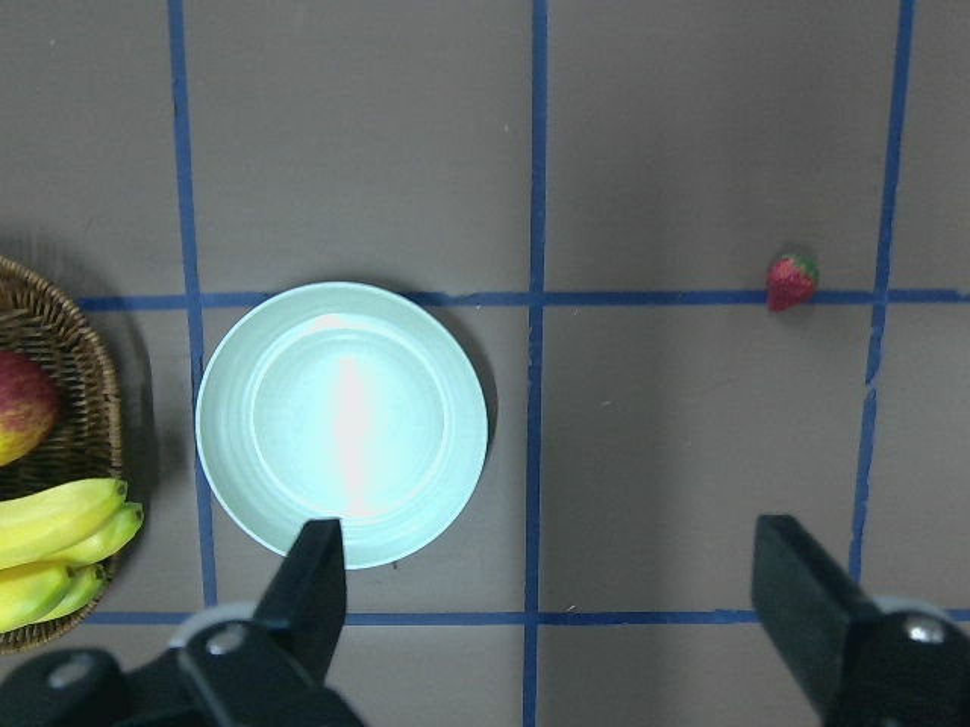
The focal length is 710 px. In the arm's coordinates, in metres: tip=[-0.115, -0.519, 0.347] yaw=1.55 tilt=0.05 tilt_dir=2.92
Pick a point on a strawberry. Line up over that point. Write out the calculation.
Strawberry: pixel (793, 276)
Spot straight below the gripper: (520, 340)
Offset right in the picture ~ 0.177 m
Offset up in the picture ~ 0.043 m
Picture right, in the arm's axes = (cos(yaw), sin(yaw)) = (cos(1.55), sin(1.55)) = (0.021, 1.000)
Picture up, in the arm's axes = (-sin(yaw), cos(yaw)) = (-1.000, 0.021)
Move = offset right * picture right + offset up * picture up = 0.177 * (0.021, 1.000) + 0.043 * (-1.000, 0.021) = (-0.039, 0.178) m
Target = tip + move = (-0.115, -0.519) + (-0.039, 0.178) = (-0.154, -0.341) m
Length of the move = sqrt((-0.039)**2 + 0.178**2) = 0.182 m
Lined up to begin with (within 0.02 m)? 0.182 >= 0.02, so no
